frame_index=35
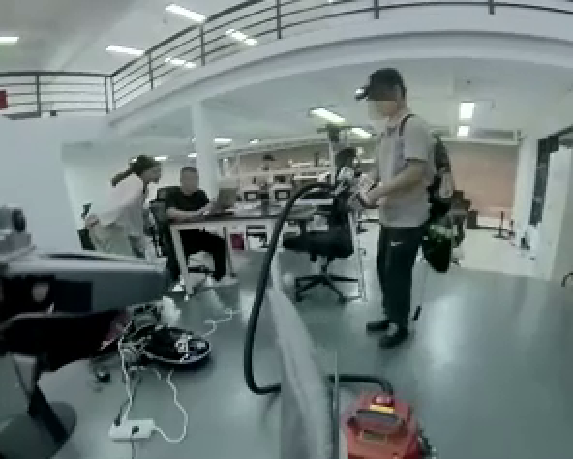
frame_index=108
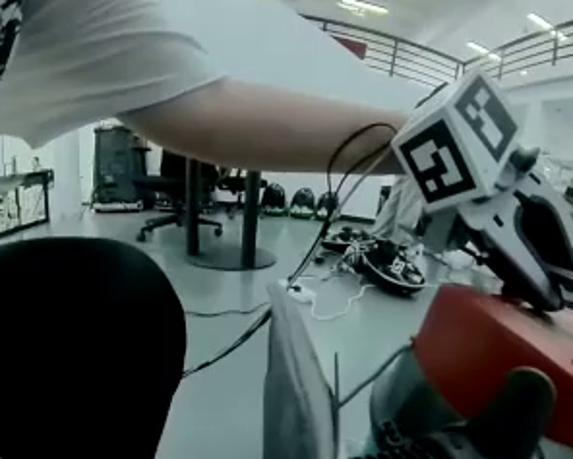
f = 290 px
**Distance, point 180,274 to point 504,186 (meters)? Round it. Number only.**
1.5

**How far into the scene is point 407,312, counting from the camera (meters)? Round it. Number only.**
1.3

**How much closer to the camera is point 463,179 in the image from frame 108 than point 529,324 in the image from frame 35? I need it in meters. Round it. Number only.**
1.5

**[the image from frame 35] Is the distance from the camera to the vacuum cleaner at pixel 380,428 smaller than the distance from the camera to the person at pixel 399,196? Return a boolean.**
True

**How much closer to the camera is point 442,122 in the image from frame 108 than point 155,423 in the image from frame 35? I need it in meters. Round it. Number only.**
1.0

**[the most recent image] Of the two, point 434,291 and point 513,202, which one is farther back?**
point 434,291

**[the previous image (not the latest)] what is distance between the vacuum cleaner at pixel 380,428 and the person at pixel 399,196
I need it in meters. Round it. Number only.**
1.2

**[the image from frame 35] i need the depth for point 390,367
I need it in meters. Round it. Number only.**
1.4

